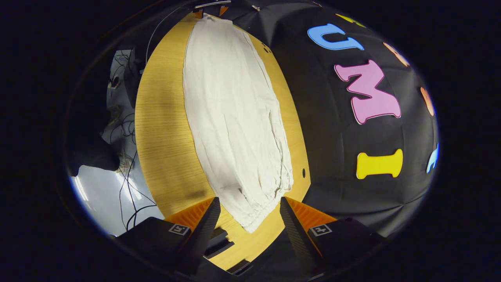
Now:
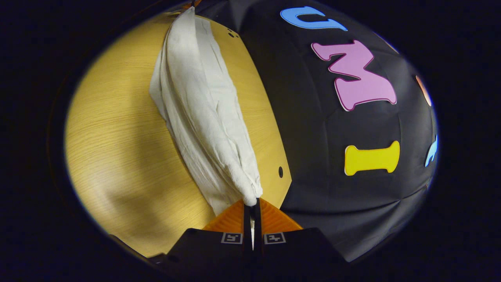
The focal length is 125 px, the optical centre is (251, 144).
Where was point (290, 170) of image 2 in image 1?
[310, 172]
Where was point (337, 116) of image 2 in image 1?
[352, 128]
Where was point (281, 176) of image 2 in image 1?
[303, 176]
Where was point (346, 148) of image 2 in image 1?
[358, 154]
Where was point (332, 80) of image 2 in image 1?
[349, 98]
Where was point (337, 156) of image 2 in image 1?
[350, 162]
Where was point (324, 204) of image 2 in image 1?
[337, 205]
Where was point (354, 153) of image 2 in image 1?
[364, 159]
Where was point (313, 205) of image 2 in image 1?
[327, 206]
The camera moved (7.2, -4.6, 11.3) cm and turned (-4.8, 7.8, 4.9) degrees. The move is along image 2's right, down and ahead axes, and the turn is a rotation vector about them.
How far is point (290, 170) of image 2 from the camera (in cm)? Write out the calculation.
In image 1: (310, 172)
Lens distortion: too large to triangulate
Estimated depth: about 68.0 cm
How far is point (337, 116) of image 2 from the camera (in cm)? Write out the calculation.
In image 1: (352, 128)
Lens distortion: too large to triangulate
Estimated depth: about 41.6 cm
